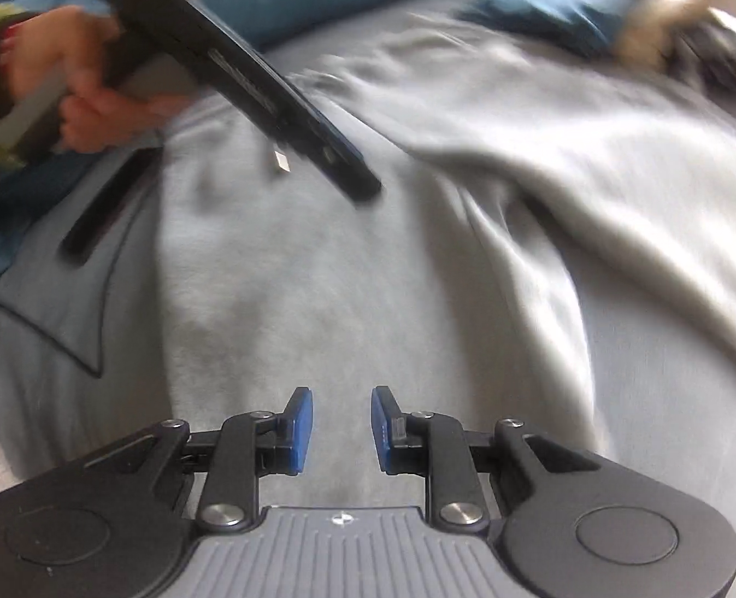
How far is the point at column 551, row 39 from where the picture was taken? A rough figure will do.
0.33 meters
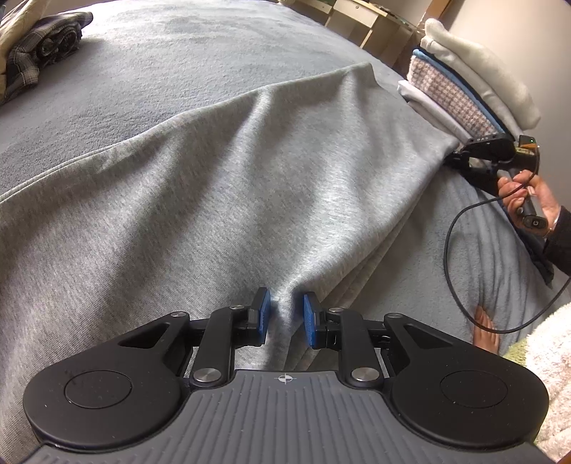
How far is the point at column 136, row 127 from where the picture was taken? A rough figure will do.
0.18 meters
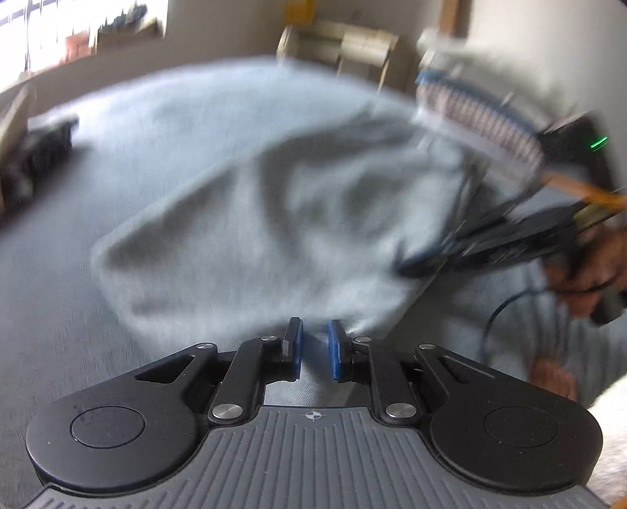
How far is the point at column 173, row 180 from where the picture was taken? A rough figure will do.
0.30 meters
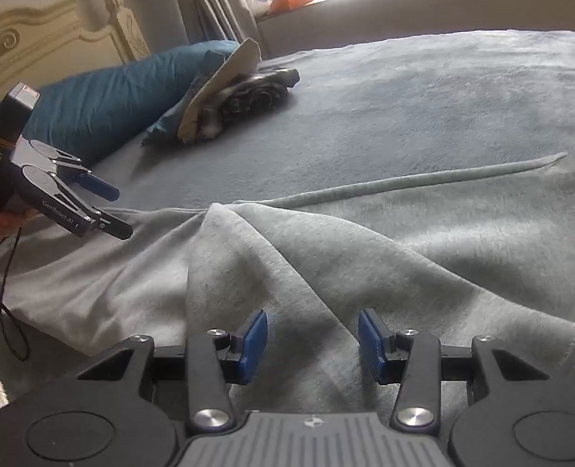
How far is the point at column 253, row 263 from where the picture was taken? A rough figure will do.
0.21 meters
